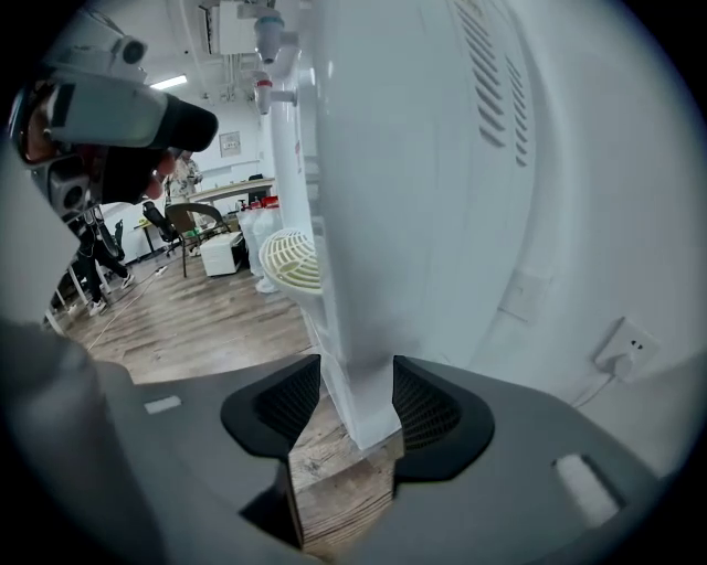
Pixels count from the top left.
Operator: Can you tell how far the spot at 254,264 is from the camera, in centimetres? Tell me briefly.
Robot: The range from the camera to the spot at 254,264 is 106.0 centimetres.
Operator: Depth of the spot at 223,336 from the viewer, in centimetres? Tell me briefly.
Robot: In camera coordinates, the spot at 223,336 has a depth of 59.0 centimetres.
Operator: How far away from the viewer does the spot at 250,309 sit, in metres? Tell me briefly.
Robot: Measured from the camera, the spot at 250,309 is 0.760 metres away.
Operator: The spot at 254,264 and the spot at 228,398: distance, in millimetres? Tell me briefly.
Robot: Measured point to point, the spot at 254,264 and the spot at 228,398 are 1212 millimetres apart.
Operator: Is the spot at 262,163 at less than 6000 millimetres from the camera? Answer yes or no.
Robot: Yes
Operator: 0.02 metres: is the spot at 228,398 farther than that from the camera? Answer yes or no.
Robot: Yes
